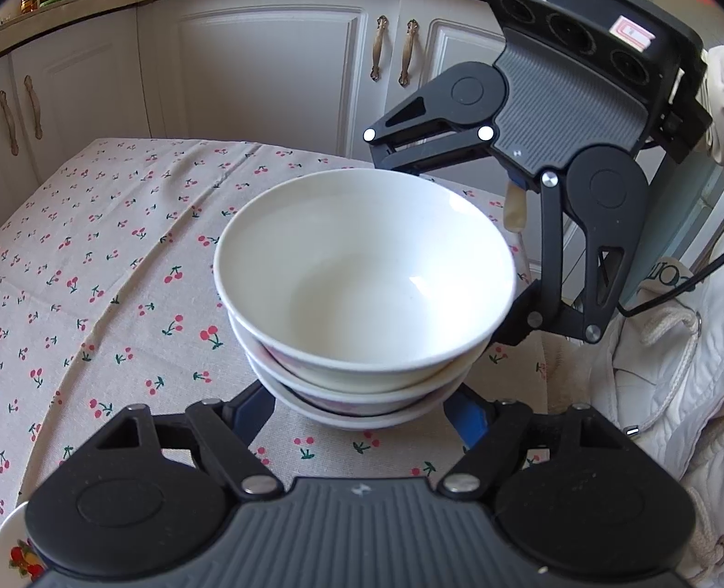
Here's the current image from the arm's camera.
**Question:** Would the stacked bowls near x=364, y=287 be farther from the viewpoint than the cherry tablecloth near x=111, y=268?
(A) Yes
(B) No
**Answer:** (B)

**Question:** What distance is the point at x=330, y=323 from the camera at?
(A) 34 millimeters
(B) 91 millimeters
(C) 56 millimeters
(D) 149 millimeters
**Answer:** (D)

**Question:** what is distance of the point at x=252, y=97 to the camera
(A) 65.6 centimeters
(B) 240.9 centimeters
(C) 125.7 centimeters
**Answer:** (A)

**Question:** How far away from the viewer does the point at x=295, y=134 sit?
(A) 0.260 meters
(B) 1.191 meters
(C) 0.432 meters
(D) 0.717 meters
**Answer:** (D)

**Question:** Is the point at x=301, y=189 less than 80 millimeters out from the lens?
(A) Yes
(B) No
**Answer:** (B)

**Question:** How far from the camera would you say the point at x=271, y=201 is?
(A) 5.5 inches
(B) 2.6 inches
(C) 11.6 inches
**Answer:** (A)

